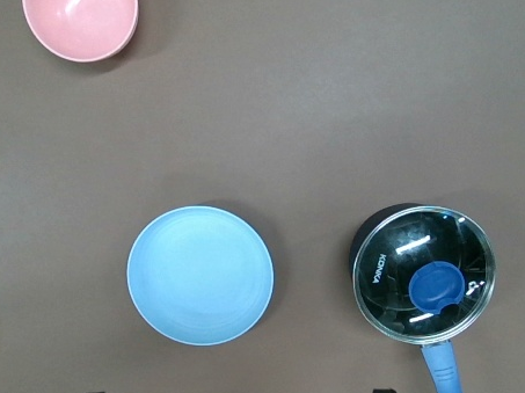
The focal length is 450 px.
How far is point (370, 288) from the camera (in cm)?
55.3
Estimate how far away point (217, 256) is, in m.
0.623
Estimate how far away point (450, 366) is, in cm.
56.8
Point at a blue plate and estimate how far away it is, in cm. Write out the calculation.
Position in the image: (199, 271)
Opposite edges: (128, 275), (272, 275)
Size in the image = 272 − 128 = 144 px
True size ≈ 19.6 cm
Depth = focal length × true size ÷ size in the image = 450 × 19.6 ÷ 144 = 61.2 cm
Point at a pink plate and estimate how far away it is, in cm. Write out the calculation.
Position in the image: (80, 5)
Opposite edges: (23, 9), (137, 9)
Size in the image = 137 − 23 = 114 px
True size ≈ 13.4 cm
Depth = focal length × true size ÷ size in the image = 450 × 13.4 ÷ 114 = 52.9 cm
